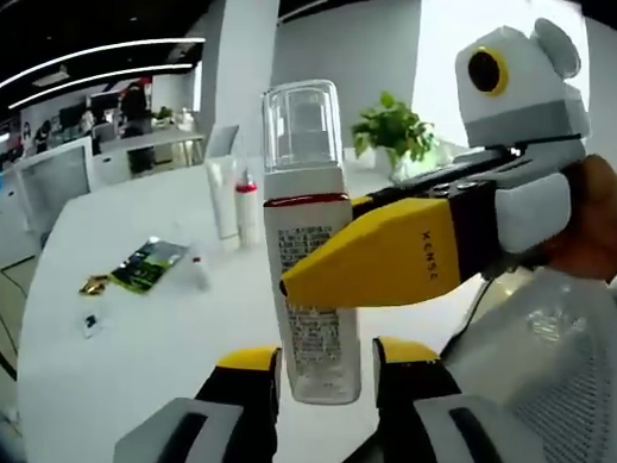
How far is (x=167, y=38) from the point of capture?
3.261 meters

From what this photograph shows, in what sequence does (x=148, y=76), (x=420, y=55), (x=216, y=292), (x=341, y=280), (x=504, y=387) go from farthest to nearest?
1. (x=148, y=76)
2. (x=420, y=55)
3. (x=216, y=292)
4. (x=504, y=387)
5. (x=341, y=280)

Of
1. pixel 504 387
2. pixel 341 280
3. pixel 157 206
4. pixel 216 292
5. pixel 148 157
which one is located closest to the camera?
pixel 341 280

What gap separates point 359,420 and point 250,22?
3.297 meters

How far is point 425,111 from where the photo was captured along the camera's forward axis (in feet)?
6.876

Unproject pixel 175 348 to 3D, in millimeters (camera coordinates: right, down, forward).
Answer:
(-179, 154, 276)

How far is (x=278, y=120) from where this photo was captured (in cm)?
8.2

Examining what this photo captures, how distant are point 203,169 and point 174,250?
0.661m

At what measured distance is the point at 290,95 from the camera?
79 millimetres

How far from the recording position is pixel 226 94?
7.852 ft

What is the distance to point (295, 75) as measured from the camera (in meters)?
3.051

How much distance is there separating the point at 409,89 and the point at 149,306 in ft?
8.781

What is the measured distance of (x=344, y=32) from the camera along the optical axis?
235.0 cm

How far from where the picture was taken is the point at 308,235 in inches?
3.02

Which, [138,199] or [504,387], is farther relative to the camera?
[138,199]

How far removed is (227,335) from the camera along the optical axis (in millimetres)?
310

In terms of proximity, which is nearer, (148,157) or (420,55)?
(420,55)

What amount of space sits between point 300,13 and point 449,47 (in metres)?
2.255

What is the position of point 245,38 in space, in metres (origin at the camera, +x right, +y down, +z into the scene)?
(-0.770, -2.163, 2.184)

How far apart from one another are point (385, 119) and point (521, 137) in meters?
1.026

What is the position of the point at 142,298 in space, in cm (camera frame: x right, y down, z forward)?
(-28.0, 11.1, 34.5)

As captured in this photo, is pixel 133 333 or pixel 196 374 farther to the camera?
pixel 133 333

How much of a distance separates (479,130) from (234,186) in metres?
0.405
